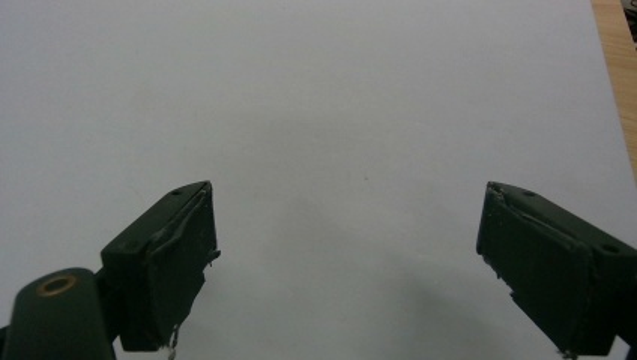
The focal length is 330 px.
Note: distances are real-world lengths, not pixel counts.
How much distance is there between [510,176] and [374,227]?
74 mm

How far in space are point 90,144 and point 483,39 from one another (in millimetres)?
237

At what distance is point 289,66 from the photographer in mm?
193

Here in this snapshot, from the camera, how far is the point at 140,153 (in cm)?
15.9

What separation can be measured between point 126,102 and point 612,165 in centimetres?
25.4

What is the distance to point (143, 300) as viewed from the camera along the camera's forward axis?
0.064m

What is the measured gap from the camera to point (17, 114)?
170 millimetres

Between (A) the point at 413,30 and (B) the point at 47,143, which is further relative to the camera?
(A) the point at 413,30

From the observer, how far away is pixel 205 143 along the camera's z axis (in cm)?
16.4

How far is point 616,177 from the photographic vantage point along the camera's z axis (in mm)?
159

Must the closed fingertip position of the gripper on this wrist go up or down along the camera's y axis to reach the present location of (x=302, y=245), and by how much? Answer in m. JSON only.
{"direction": "down", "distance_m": 0.021}

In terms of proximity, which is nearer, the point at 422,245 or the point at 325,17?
the point at 422,245

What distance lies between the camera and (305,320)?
0.123m

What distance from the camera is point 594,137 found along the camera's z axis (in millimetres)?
172

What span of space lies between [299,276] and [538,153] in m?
0.135

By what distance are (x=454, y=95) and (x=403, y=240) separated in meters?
0.095

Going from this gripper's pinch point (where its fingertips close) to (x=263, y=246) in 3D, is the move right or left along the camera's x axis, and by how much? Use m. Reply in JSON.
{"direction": "left", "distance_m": 0.032}

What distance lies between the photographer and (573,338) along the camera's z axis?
0.066 metres

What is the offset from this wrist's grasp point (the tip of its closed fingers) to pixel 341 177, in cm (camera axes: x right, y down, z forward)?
(0.2, -0.7, 4.3)

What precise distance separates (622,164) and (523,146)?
0.049m

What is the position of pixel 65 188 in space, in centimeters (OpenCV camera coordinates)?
(-11.6, 0.4, 14.9)

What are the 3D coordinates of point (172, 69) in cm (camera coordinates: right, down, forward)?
(-8.5, -6.4, 19.0)

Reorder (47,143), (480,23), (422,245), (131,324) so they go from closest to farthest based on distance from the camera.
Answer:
(131,324) → (422,245) → (47,143) → (480,23)

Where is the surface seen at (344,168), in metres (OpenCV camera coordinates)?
(0.013, -0.005, 0.158)

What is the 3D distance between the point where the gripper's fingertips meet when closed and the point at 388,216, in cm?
4.2

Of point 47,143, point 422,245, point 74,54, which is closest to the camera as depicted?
point 422,245

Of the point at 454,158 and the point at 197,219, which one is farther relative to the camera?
the point at 454,158
